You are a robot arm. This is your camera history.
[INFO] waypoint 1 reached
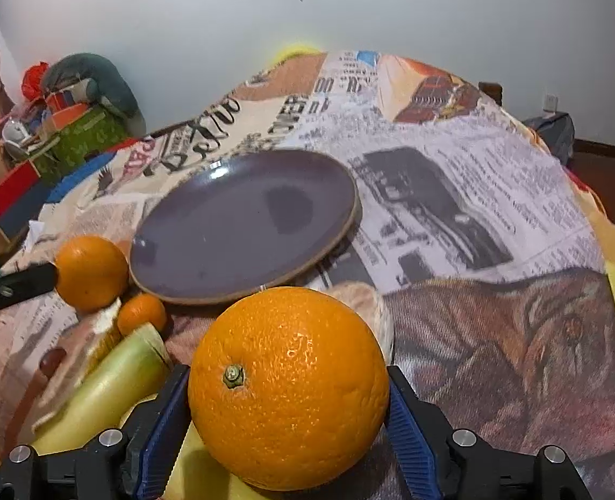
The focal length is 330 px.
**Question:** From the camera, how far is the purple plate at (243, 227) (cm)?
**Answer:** 27.1 centimeters

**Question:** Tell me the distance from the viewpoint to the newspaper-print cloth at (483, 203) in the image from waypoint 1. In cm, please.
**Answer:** 25.4 centimeters

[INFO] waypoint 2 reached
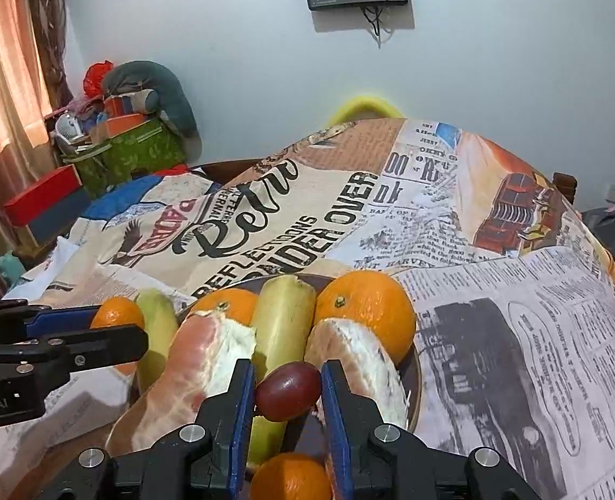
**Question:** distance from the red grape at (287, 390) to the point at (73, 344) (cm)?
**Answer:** 9.4 centimeters

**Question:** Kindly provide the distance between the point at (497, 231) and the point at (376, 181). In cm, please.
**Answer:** 20.1 centimeters

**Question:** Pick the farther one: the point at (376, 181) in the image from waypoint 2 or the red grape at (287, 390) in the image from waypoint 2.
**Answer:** The point at (376, 181) in the image from waypoint 2

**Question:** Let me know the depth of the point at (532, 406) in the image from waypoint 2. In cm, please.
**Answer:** 16.4 centimeters

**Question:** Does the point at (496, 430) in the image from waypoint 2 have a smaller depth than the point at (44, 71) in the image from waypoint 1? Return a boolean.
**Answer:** True

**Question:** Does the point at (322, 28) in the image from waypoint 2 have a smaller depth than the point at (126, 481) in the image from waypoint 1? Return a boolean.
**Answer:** False

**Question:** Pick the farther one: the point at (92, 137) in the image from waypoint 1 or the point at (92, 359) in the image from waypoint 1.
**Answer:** The point at (92, 137) in the image from waypoint 1

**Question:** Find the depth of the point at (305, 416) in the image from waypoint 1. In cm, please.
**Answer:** 7.6 centimeters

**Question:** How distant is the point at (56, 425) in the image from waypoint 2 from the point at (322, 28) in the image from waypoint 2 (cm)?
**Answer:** 151.0 centimeters

